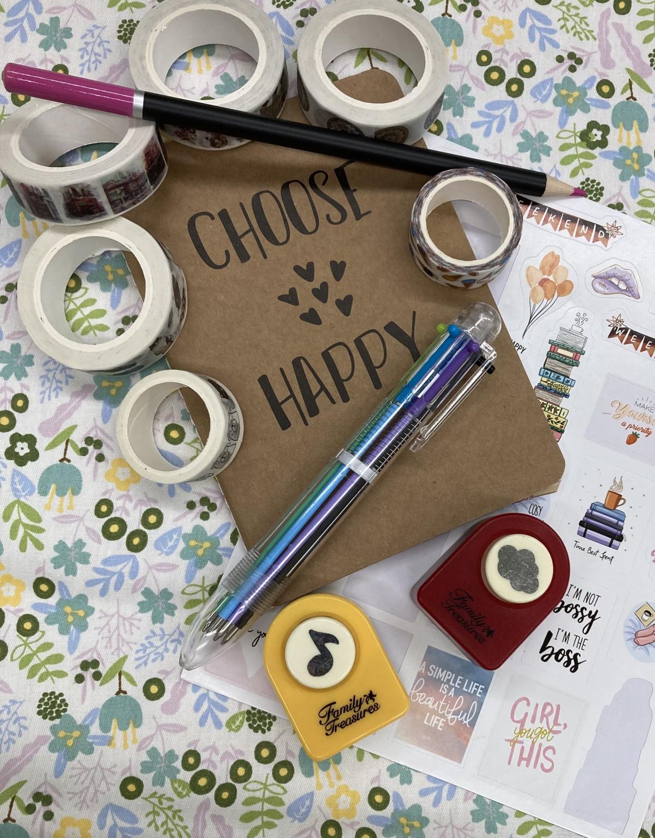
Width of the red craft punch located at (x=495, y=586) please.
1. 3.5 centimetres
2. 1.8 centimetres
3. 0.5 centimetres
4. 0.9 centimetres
1
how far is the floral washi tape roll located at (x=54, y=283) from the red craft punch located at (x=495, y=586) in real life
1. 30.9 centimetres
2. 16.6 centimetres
2
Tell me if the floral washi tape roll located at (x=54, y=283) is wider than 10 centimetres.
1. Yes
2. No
2
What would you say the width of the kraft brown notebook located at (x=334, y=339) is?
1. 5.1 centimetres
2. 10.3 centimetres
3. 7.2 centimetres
2
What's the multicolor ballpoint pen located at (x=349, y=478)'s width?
1.3 centimetres
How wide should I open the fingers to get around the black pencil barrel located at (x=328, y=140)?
0.7 centimetres
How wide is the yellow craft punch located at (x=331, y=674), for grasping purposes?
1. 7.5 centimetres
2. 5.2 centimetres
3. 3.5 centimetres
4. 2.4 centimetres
3
